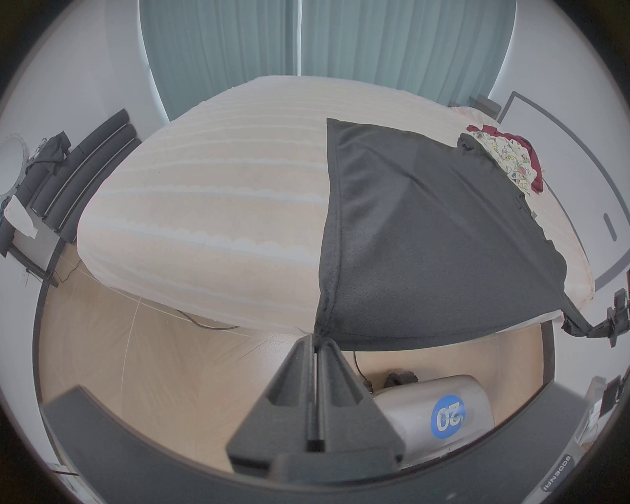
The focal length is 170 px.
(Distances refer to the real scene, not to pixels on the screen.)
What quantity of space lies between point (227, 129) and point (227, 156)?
0.151 metres

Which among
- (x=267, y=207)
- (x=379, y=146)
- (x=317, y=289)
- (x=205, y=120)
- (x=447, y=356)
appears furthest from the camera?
(x=447, y=356)

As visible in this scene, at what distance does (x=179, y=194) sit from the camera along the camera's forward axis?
8.25 inches

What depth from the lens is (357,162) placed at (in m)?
0.233

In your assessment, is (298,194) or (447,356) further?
(447,356)

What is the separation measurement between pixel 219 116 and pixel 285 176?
42.4cm

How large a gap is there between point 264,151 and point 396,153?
0.754 feet

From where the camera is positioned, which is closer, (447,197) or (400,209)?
(400,209)

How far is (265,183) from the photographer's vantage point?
0.721 feet

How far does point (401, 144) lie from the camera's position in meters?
0.270

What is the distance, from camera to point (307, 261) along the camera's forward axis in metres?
0.170

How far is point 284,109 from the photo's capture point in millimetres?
403

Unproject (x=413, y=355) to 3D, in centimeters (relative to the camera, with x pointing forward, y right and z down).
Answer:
(47.8, 34.0, 35.4)

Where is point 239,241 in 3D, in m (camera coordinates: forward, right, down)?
(0.176, -0.082, -0.012)

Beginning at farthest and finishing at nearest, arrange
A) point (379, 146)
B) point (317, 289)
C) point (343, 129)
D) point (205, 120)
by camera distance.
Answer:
point (205, 120), point (343, 129), point (379, 146), point (317, 289)

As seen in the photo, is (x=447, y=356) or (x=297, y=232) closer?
(x=297, y=232)

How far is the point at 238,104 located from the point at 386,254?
68.6cm

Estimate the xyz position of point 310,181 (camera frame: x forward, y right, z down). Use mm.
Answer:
(225, -6, -98)

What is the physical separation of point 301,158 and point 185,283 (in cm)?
25.3

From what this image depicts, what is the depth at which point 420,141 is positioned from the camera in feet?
0.924

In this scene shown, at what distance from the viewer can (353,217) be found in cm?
18.4

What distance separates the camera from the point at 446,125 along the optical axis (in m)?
0.490

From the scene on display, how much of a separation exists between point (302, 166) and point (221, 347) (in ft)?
1.882
